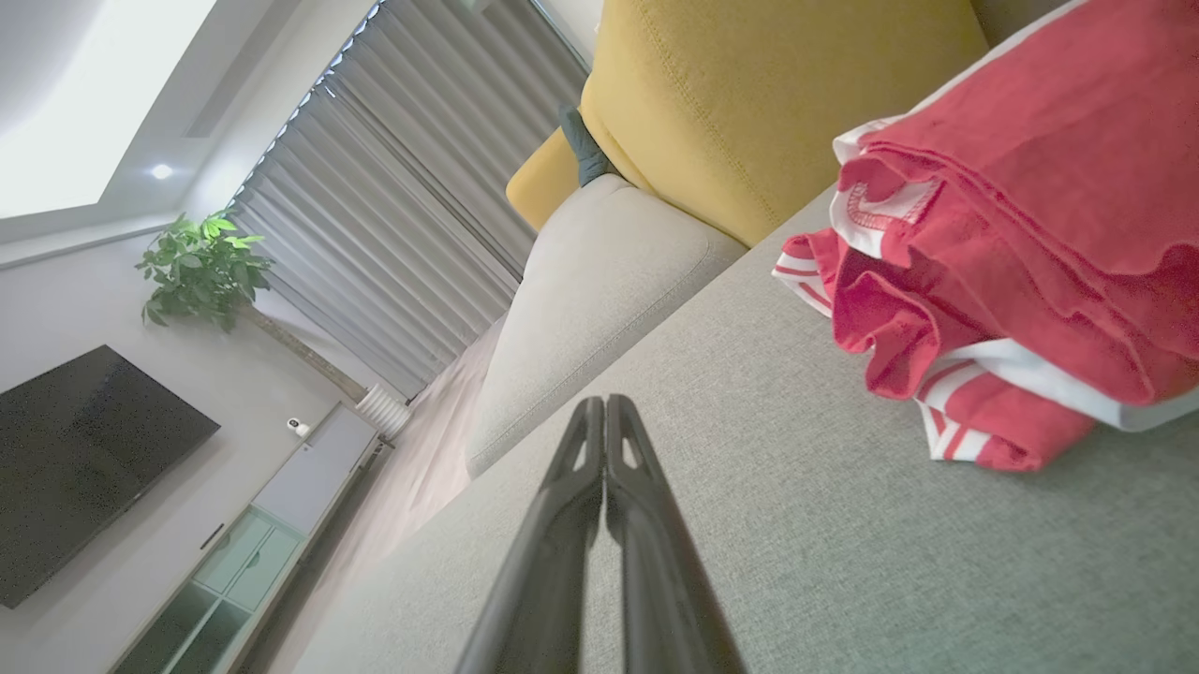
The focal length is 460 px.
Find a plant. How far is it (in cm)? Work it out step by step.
Position in the image: (206, 270)
Endpoints: (199, 315), (208, 217)
Size in pixels = sqrt((208 - 199)^2 + (315 - 217)^2) = 98 px
Real size ≈ 64.9 cm
Distance = focal length * real size / size in pixels = 460 * 64.9 / 98 = 304.6 cm
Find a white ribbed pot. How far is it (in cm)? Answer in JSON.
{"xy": [380, 408], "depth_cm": 342.5}
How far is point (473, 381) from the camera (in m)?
2.879
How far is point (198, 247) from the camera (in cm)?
287.1
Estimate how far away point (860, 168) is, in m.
0.187
